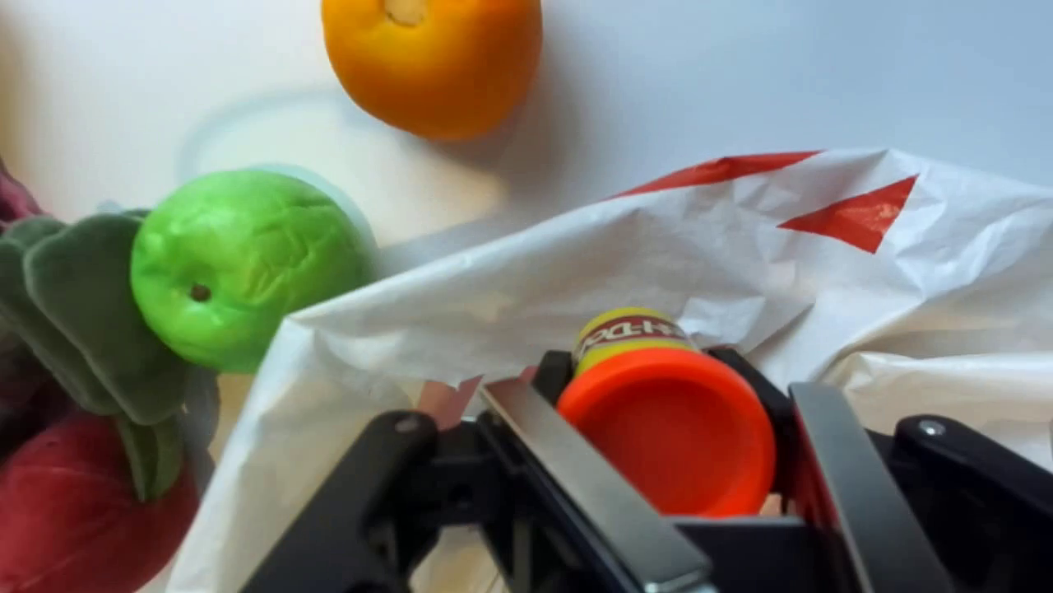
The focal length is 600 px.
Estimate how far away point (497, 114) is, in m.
0.22
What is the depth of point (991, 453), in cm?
10.3
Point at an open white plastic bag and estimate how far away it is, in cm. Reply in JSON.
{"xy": [510, 288], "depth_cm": 19.2}
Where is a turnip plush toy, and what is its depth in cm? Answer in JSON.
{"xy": [90, 501], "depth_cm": 24.2}
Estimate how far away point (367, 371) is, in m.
0.18
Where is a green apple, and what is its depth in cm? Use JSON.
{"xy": [246, 263], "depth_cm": 20.2}
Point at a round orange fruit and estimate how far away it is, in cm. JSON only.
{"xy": [443, 65], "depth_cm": 18.9}
